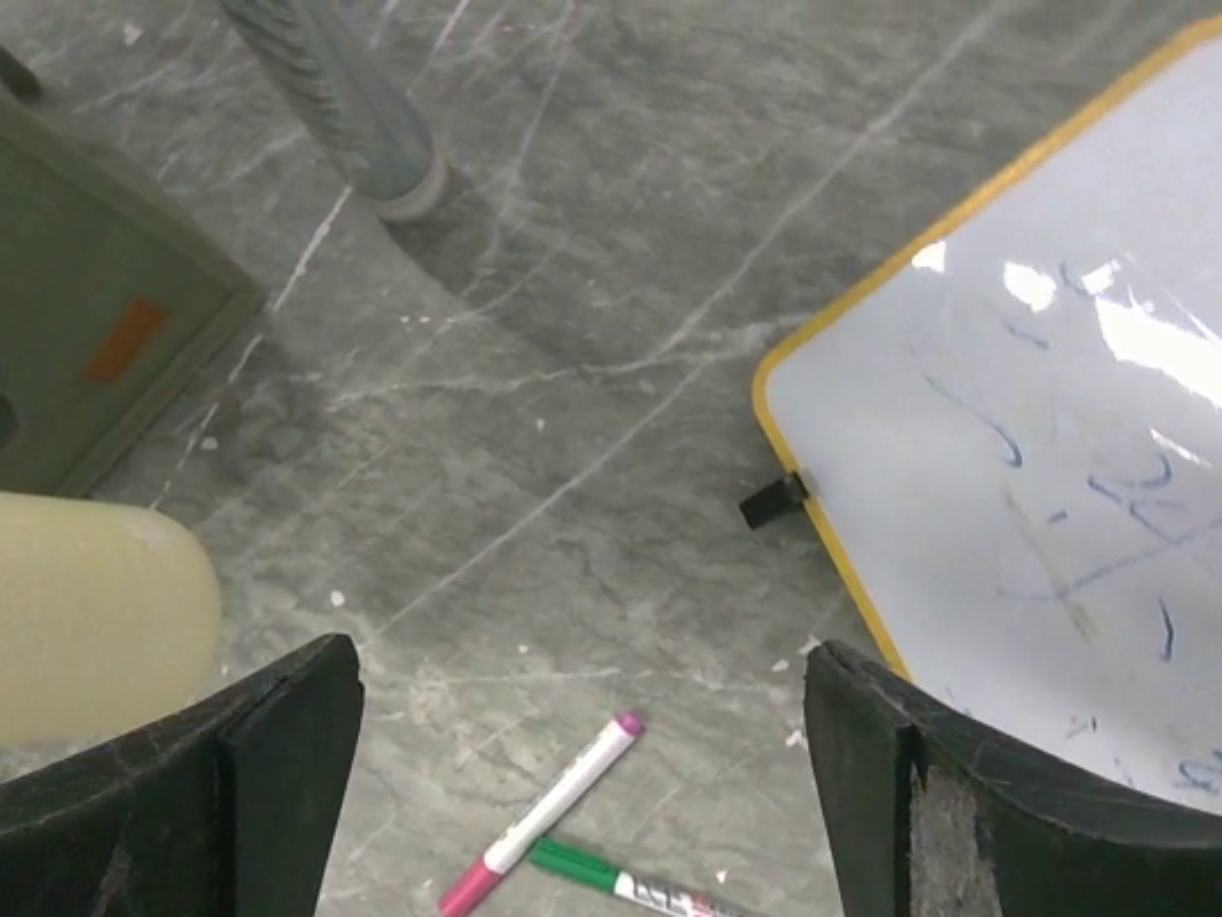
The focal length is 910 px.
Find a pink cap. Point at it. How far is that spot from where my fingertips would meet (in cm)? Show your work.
Where the fingertips would meet: at (598, 647), depth ~ 14.9 cm
Pink cap: at (478, 879), depth ~ 39.9 cm
Ahead = object depth - fingertip depth = 39.9 - 14.9 = 25.0 cm
Right of the fingertips ~ -5.8 cm
Down from the fingertips ~ 13.1 cm
Straight-line distance = sqrt(ahead**2 + right**2 + down**2) = sqrt(25.0**2 + (-5.8)**2 + 13.1**2) = 28.8 cm
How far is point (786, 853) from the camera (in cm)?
38.8
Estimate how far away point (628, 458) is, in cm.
42.8
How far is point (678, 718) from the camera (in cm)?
40.5
